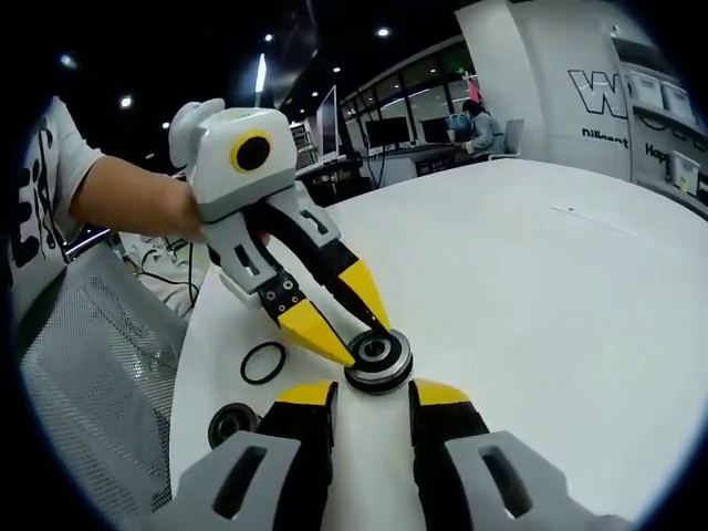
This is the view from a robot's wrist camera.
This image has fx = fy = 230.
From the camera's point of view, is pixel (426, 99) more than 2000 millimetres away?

yes

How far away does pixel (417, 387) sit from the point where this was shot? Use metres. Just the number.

0.098

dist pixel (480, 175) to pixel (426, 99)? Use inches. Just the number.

129.4

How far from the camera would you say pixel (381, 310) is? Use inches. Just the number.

5.6

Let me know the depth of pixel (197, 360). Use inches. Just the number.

7.3

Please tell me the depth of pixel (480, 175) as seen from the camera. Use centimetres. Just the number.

56.0

